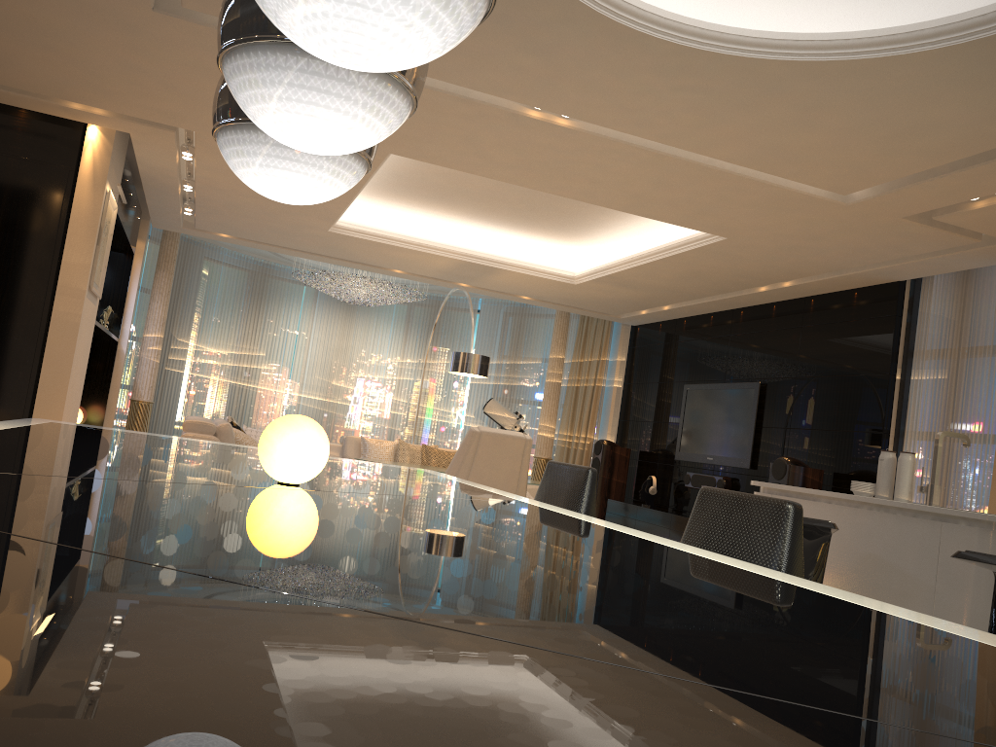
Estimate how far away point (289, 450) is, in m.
1.482
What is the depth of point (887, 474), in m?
3.683
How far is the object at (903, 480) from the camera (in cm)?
361.8
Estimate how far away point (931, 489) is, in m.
3.488
